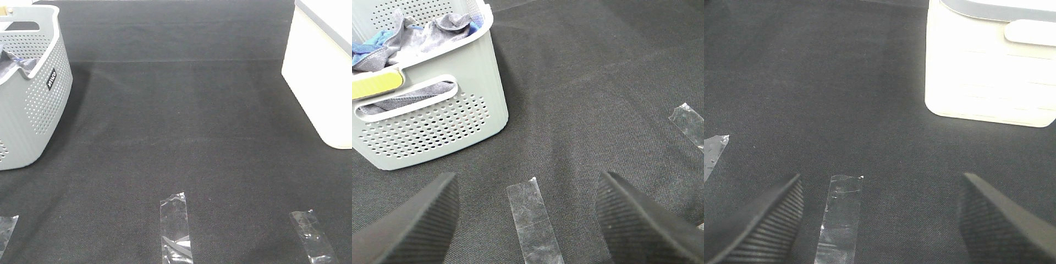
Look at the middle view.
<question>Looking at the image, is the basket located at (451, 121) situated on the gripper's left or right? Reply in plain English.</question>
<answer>With respect to the fingers, the basket located at (451, 121) is located on the left.</answer>
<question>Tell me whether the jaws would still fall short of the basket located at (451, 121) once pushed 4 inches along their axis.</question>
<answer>yep</answer>
